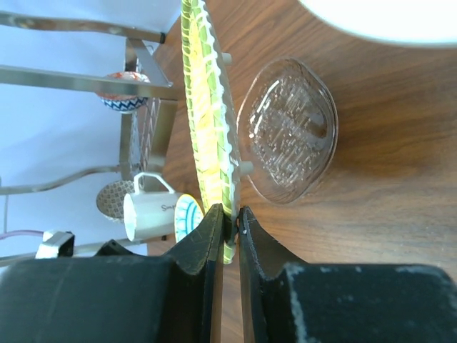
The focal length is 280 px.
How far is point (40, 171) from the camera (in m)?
0.74
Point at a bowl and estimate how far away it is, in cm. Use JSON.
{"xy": [288, 119], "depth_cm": 30.9}
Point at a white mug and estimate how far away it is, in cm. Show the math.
Position in the image: (148, 211)
Endpoints: (143, 239), (157, 174)
Size in pixels = √((157 - 143)² + (239 - 174)²) = 66 px
Physical size ≈ 11.7 cm
Distance from the camera = focal length × physical size / size in pixels = 280 × 11.7 / 66 = 49.6 cm
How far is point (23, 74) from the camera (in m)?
0.33
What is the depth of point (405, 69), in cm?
20.4
